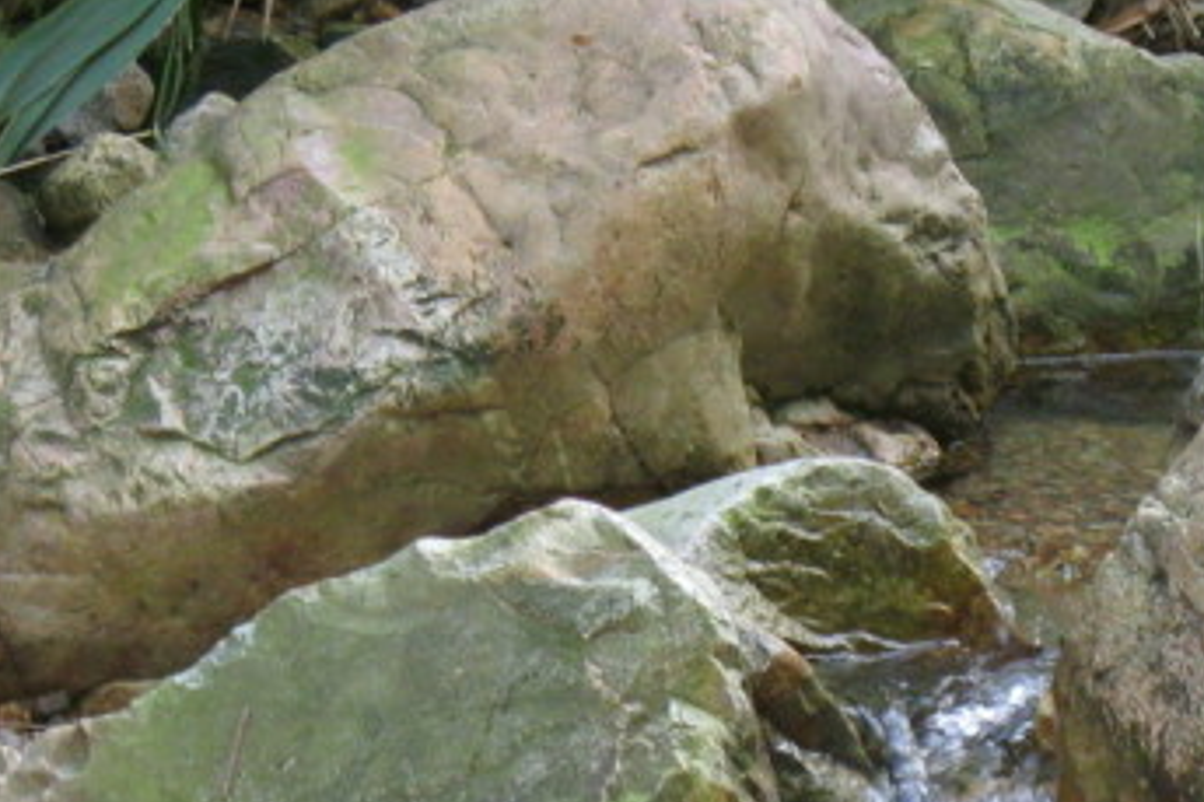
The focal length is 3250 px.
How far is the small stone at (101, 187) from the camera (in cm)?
586.3
